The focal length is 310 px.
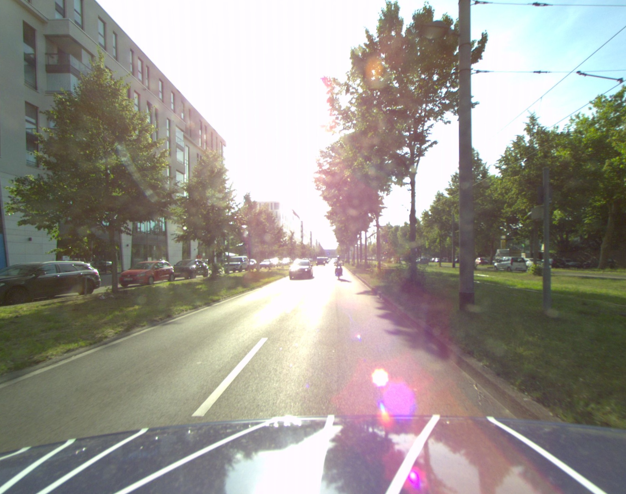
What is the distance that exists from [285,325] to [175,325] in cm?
298

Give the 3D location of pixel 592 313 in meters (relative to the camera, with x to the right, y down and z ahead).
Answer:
(7.57, 1.81, 7.87)

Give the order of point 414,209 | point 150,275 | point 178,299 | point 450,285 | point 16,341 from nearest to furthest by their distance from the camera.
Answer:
point 16,341
point 414,209
point 178,299
point 450,285
point 150,275

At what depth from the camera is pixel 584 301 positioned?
31.4 feet

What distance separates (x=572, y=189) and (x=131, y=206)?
75.7 feet

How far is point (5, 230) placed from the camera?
22022 millimetres

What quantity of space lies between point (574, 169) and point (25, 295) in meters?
27.5

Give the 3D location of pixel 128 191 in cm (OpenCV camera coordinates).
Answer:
(-674, -202, 1203)

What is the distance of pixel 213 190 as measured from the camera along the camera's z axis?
22.4 metres

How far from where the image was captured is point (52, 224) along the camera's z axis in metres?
10.6

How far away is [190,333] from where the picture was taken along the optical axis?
7.35 meters

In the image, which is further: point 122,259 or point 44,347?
point 122,259

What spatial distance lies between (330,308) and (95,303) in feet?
27.8

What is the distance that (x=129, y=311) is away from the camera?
10.4m

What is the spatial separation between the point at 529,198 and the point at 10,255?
35149 mm

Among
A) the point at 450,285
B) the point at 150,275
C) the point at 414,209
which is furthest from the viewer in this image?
the point at 150,275

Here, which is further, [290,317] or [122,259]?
[122,259]

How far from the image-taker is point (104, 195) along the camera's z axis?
12309mm

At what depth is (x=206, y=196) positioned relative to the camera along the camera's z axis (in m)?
21.8

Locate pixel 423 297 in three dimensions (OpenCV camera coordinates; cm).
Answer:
(403, 185, 1090)

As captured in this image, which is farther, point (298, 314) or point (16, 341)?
point (298, 314)

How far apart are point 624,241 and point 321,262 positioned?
1979 inches

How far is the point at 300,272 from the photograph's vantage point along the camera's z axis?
81.0 feet
